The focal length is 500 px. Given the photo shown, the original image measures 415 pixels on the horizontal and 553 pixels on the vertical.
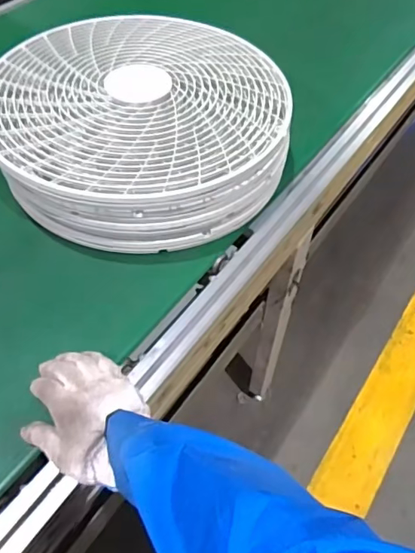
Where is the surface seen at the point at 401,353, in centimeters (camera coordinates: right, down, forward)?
(59.2, 23.5, 152.0)

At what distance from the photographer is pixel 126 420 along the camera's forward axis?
1.649 feet

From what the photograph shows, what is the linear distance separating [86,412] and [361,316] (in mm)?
1252

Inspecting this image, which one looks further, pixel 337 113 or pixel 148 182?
pixel 337 113

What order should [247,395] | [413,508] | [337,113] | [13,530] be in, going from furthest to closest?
[247,395] > [413,508] > [337,113] > [13,530]

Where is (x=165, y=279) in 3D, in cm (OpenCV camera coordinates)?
(-5.8, 0.4, 69.8)

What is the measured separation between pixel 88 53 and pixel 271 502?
69.9cm

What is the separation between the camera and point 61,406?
536mm

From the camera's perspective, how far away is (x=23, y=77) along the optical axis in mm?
736

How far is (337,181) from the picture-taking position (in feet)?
2.892

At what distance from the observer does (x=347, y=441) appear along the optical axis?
138.7 centimetres

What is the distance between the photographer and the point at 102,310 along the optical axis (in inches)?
27.16

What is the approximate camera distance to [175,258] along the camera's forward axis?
719 millimetres

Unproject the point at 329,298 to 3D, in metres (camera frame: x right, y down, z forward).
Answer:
(0.408, 0.074, 1.663)

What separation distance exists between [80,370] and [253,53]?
1.885 ft

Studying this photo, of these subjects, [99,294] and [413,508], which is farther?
[413,508]

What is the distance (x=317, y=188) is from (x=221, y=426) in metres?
0.789

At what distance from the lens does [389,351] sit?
152.7 cm

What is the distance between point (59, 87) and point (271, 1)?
123.5cm

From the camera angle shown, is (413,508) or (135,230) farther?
(413,508)

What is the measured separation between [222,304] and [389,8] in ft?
3.741

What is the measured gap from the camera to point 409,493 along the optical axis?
128.5 centimetres

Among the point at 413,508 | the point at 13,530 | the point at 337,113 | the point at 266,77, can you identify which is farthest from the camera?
the point at 413,508
